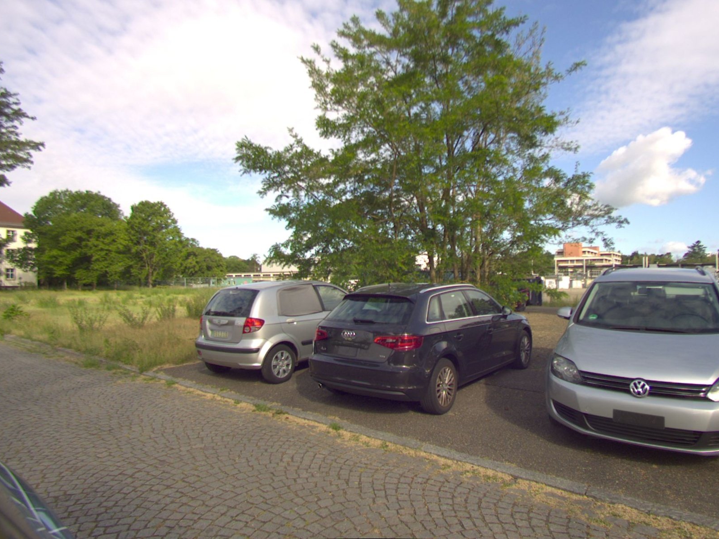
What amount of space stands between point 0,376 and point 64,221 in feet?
226

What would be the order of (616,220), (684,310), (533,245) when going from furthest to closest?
1. (616,220)
2. (533,245)
3. (684,310)

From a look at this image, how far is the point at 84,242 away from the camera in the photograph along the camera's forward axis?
6520 cm

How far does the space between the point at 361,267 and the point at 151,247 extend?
52.2 m

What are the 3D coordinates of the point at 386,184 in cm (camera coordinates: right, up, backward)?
(75, 229, -1245)

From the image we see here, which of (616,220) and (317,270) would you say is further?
(616,220)

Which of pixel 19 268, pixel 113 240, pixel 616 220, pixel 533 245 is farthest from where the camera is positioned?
pixel 19 268

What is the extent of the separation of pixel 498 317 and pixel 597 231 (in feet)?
35.1

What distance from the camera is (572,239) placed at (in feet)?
45.9

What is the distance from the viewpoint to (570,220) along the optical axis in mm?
14743

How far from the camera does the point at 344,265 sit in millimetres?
10674

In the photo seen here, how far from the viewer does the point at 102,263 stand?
62.2m

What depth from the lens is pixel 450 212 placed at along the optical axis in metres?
11.2

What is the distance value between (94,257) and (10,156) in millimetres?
14679

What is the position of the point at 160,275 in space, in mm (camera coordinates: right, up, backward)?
(-24153, -664, -55572)

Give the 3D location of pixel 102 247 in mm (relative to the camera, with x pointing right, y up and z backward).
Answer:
(-35319, 2974, -63123)

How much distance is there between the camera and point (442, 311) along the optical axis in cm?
532

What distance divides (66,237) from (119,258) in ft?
38.9

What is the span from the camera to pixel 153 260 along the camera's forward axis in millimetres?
54355

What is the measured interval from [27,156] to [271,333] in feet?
202

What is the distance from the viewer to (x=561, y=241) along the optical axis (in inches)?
541

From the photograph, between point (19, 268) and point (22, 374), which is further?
point (19, 268)

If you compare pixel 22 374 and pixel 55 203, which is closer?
pixel 22 374
